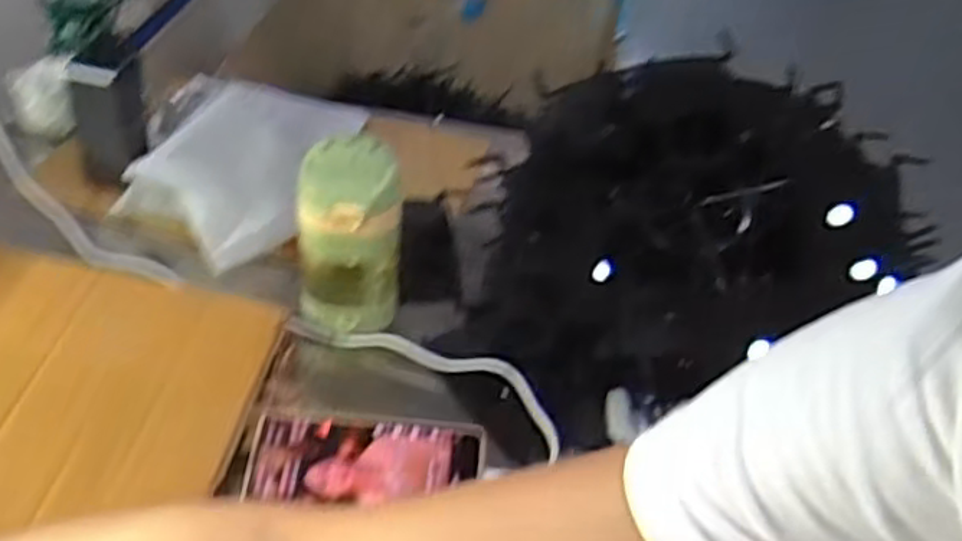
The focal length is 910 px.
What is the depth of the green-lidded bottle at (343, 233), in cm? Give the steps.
Edge pixels: (349, 135), (349, 333)
Actual size: about 15.8 cm
Size in the image = 333 - 135 = 198 px
Depth = focal length * actual size / size in the image = 910 * 15.8 / 198 = 72.6 cm
